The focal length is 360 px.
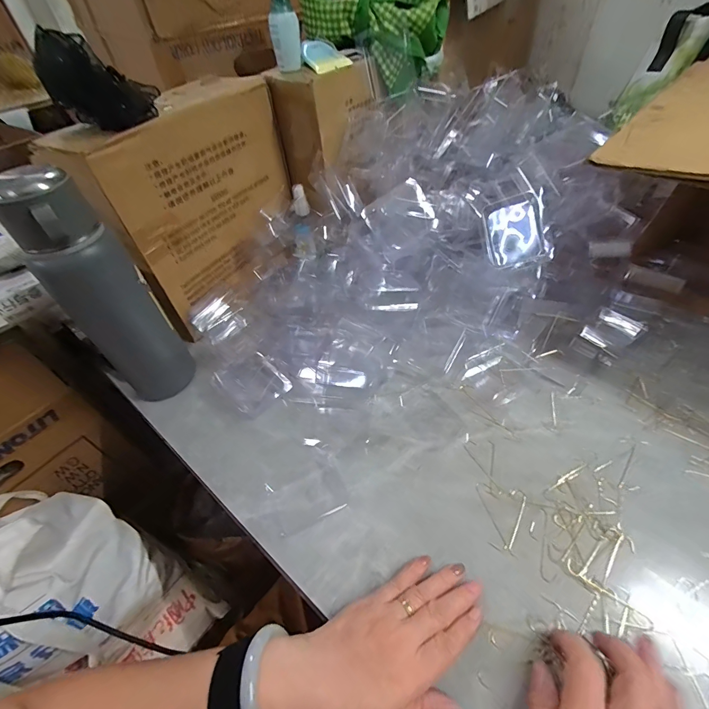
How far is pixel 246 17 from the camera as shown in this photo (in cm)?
63.3

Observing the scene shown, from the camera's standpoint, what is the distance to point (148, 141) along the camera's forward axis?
40.4cm

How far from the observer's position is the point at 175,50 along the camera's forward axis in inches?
23.43

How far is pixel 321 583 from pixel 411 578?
81 mm

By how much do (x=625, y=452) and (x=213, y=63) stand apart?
33.13 inches

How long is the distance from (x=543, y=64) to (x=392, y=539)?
1026 mm

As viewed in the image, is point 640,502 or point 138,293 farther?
point 138,293

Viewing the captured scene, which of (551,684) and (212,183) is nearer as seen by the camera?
(551,684)

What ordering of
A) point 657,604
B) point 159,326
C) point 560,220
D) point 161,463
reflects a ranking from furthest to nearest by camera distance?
point 161,463, point 560,220, point 159,326, point 657,604

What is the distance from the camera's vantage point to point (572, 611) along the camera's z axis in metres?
0.297

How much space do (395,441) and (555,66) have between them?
3.032 ft

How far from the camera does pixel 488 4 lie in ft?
1.961

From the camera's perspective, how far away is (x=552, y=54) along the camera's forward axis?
0.795 metres

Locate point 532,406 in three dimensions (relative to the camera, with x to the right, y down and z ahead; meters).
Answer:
(0.212, 0.061, 0.432)

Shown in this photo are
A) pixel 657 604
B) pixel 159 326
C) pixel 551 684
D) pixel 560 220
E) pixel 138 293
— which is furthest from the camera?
pixel 560 220

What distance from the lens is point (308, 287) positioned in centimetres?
53.7

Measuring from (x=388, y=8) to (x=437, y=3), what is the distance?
0.223ft

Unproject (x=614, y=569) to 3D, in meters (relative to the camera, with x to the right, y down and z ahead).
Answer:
(0.226, 0.186, 0.315)

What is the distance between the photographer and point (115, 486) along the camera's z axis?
68.6 centimetres

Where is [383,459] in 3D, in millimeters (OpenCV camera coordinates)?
(32, 116, 401)

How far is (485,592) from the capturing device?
12.13 inches

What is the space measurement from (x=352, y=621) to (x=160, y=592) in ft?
1.469
